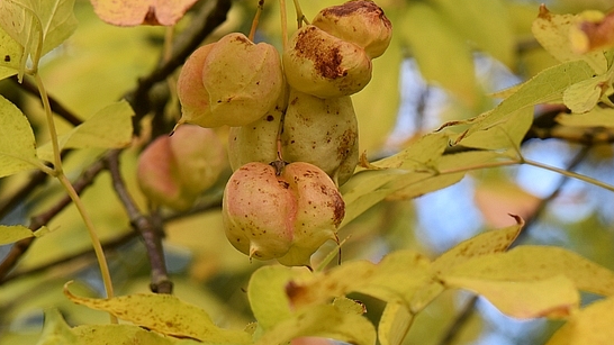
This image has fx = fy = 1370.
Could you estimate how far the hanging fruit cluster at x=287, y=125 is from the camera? Roughly 35.9 cm.
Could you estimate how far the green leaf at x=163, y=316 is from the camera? Roughly 32.7 cm.
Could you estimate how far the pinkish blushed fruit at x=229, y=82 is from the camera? Roughly 34.7 cm.
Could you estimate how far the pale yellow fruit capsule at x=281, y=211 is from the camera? Roughly 33.7 cm.
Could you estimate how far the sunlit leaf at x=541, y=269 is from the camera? Roughly 30.3 cm.
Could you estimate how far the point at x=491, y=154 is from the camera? Roughly 41.5 cm.
